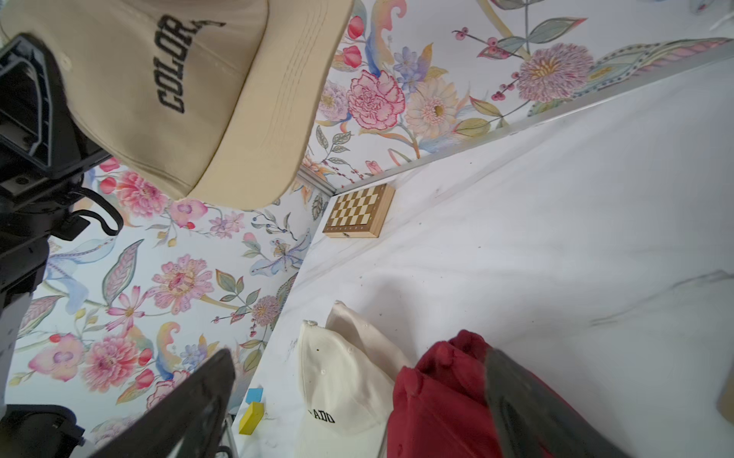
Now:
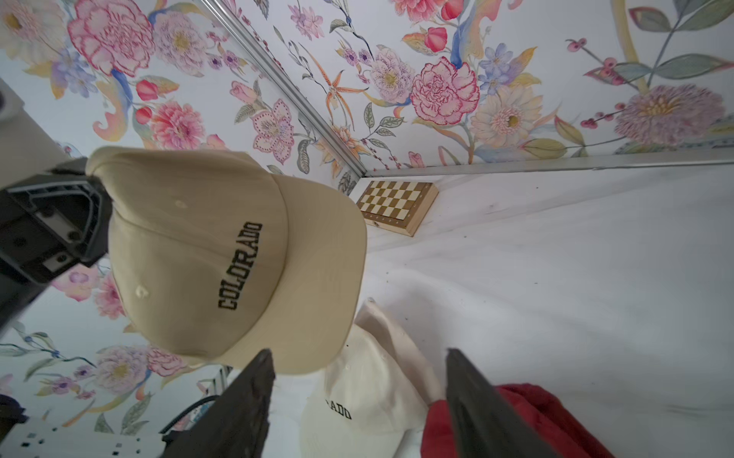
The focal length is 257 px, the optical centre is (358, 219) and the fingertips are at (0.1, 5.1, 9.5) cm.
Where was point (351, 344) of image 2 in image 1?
[321, 347]
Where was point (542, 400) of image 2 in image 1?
[466, 340]
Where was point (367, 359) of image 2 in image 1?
[338, 358]
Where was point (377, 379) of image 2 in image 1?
[348, 375]
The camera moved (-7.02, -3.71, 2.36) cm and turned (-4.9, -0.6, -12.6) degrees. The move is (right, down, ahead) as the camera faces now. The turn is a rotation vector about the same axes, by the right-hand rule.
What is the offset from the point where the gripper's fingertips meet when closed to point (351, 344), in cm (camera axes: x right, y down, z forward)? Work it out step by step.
In image 1: (321, 347)
Lens distortion: small
Without the rotation = (321, 347) rotated by (4.9, 0.6, 12.6) degrees = (301, 310)
Disparity in x = 301 − 351 = -50 px
Pixels from centre = 301 − 358 = -57 px
Depth = (focal length × move right − pixels from centre × move ahead) / disparity = (257 × (-7.02) − (-57) × 2.36) / (-50) = (-1804.14 − (-134.52)) / (-50) = -1669.62 / (-50) = 33.4 cm
Right of the camera ≈ -0.9 cm
Down from the camera ≈ 15.1 cm
Offset = (right, down, depth) − fingertips = (-0.9, 15.1, 33.4) − (0.1, 5.1, 9.5) = (-1.0, 10.0, 23.9) cm
Between the fingers? no
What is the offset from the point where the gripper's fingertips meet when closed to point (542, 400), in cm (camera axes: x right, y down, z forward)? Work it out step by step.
In image 1: (466, 340)
Lens distortion: small
Without the rotation = (466, 340) rotated by (4.9, 0.6, 12.6) degrees = (439, 335)
Disparity in x = 439 − 542 = -103 px
Pixels from centre = 439 − 358 = 81 px
Depth = (focal length × move right − pixels from centre × move ahead) / disparity = (257 × (-7.02) − 81 × 2.36) / (-103) = (-1804.14 − 191.16) / (-103) = -1995.3 / (-103) = 19.4 cm
Right of the camera ≈ 13.9 cm
Down from the camera ≈ 12.8 cm
Offset = (right, down, depth) − fingertips = (13.9, 12.8, 19.4) − (0.1, 5.1, 9.5) = (13.8, 7.7, 9.9) cm
Between the fingers? no
